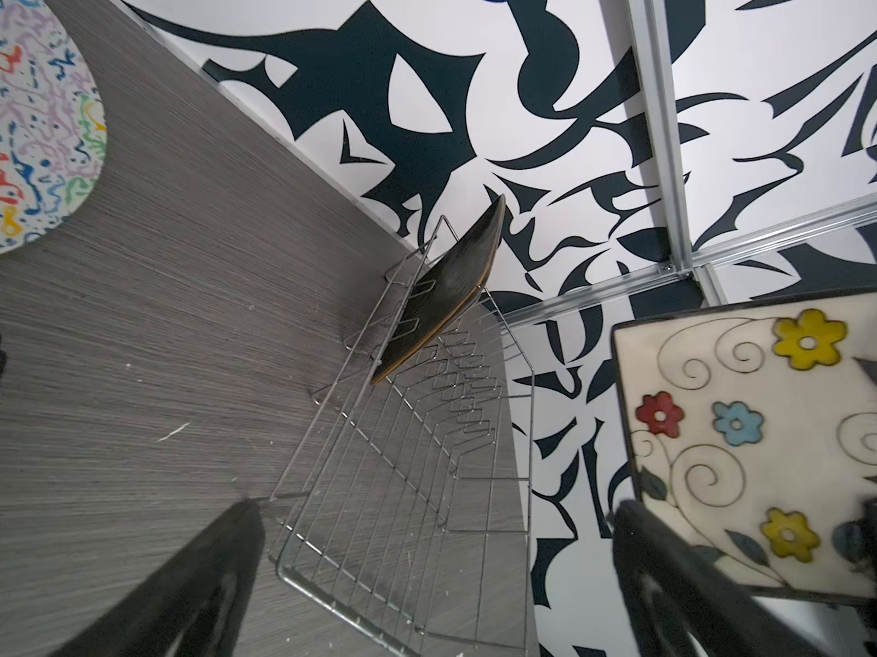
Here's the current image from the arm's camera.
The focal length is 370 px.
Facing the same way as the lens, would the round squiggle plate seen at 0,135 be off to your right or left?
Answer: Left.
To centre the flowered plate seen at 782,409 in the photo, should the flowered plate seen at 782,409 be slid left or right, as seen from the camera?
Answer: Left.
